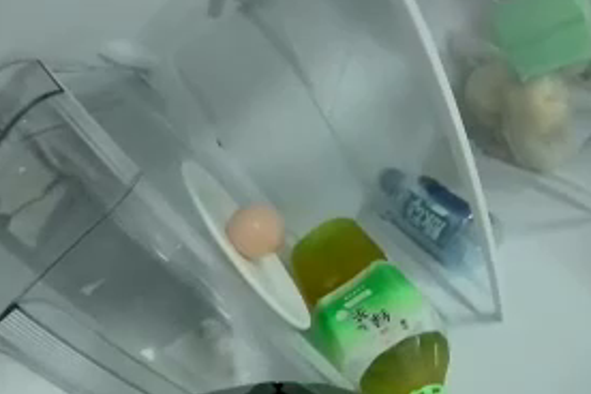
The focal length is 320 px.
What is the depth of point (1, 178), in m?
0.109
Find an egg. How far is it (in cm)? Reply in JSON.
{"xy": [253, 228], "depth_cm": 21.5}
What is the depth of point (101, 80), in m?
0.211
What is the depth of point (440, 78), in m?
0.162
